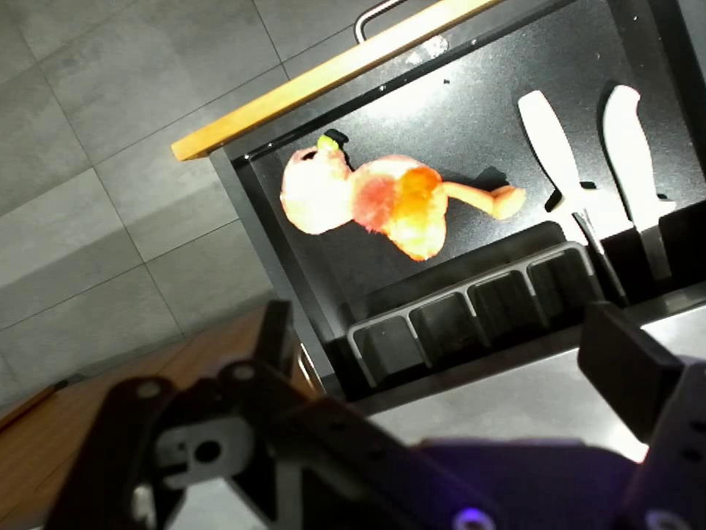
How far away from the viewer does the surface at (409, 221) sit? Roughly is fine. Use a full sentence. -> Looking through the camera, the surface at (409, 221) is about 52 centimeters away.
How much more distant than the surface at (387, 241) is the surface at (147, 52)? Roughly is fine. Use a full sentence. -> The distance from the camera to the surface at (147, 52) minus the distance to the surface at (387, 241) comes out to 80 centimeters.
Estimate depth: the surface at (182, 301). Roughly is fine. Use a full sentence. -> The camera is separated from the surface at (182, 301) by 155 centimeters.
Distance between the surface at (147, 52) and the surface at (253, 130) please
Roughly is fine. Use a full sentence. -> The Euclidean distance from the surface at (147, 52) to the surface at (253, 130) measures 104 centimeters.
